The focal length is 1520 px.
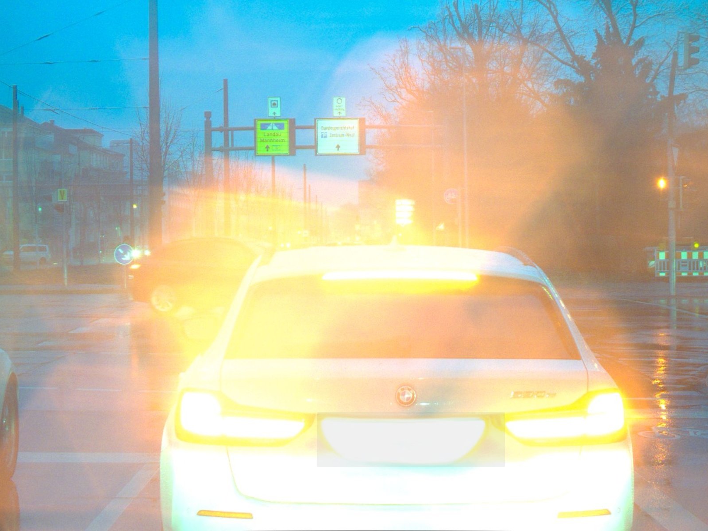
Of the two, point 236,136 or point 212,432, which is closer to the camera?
point 212,432

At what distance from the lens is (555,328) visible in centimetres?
522

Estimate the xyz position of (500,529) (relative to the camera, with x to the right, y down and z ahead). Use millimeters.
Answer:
(497, 890, 5133)

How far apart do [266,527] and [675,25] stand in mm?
13170

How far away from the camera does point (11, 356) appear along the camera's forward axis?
373 inches

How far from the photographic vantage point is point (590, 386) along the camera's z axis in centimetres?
523

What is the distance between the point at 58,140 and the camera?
49.3 metres

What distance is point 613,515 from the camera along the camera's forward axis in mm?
5193

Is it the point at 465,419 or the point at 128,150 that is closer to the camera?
the point at 465,419

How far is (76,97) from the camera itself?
49190mm

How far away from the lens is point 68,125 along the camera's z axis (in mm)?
44969

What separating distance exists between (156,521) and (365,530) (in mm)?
732

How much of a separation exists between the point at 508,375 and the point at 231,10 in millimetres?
65258

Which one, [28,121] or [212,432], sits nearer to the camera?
[212,432]

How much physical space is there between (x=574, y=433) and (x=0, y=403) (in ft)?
15.0

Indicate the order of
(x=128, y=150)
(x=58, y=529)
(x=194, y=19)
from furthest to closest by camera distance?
(x=194, y=19), (x=128, y=150), (x=58, y=529)

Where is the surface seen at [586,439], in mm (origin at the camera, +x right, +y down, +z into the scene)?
(798, 593, 5189)

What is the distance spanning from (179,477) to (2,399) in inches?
149

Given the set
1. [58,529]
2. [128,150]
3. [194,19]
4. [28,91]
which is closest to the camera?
[58,529]

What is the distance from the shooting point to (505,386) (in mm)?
5188

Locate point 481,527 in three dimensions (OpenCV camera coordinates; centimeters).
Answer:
(43, 88, 514)

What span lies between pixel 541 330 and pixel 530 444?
39cm

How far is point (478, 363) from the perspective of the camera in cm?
520
